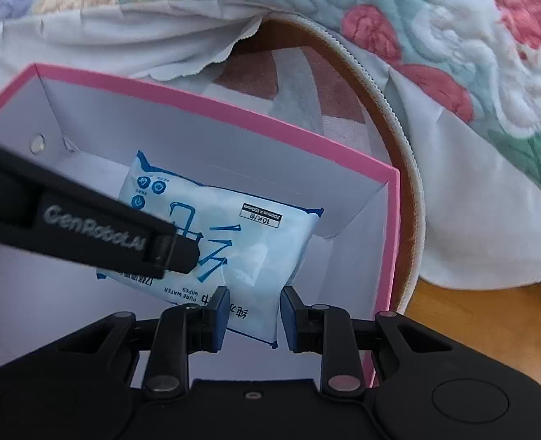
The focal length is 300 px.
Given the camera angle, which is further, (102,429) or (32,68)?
(32,68)

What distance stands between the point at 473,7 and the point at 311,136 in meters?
0.12

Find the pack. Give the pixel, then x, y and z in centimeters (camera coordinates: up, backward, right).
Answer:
[223,236], at (-0.8, -14.7, -2.2)

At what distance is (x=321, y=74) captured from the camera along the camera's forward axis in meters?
0.23

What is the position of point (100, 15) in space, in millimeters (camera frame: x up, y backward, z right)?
(203, -217, -163)

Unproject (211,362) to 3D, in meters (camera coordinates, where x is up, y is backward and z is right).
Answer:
(-0.103, -0.203, -0.042)

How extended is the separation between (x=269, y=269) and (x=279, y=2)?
0.605 feet

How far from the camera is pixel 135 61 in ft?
0.89

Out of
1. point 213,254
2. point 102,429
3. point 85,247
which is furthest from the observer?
point 213,254

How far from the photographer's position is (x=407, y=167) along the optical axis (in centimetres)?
20.4

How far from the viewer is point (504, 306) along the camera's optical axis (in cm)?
28.8

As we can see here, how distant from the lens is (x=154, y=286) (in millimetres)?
152

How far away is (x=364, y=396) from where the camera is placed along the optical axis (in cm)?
5.4

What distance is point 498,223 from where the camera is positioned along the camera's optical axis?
0.18 m

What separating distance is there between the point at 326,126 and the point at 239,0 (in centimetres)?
13.4

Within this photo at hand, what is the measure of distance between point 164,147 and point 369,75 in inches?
6.24

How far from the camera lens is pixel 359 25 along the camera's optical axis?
161 millimetres

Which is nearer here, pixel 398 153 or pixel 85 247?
pixel 85 247
